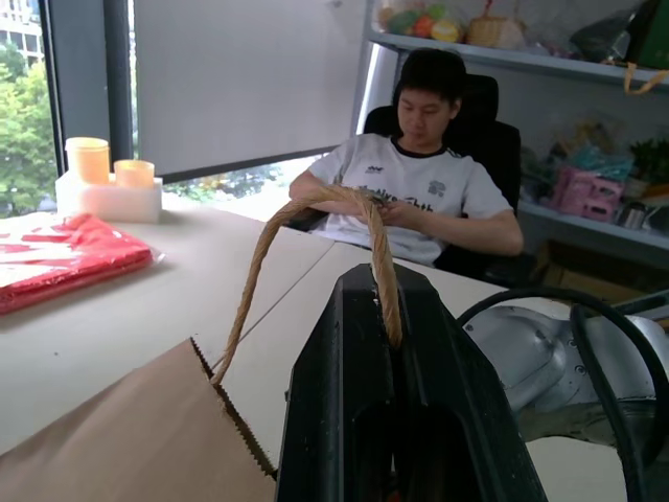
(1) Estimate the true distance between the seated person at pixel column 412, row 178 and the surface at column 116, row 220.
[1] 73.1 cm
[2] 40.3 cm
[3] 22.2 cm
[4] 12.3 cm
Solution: 1
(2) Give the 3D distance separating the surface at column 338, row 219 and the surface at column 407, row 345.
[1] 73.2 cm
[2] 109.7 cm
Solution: 2
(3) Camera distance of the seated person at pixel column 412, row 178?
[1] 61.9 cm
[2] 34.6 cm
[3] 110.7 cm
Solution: 3
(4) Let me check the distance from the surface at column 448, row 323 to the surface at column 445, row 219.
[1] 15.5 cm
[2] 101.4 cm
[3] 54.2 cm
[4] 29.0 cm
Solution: 2
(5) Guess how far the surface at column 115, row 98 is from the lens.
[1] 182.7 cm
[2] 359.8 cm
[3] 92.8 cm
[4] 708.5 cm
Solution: 3
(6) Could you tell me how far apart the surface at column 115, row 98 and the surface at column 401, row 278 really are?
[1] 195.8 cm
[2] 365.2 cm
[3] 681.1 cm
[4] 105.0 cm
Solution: 4
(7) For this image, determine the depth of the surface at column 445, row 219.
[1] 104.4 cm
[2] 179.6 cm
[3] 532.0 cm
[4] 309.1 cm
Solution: 1
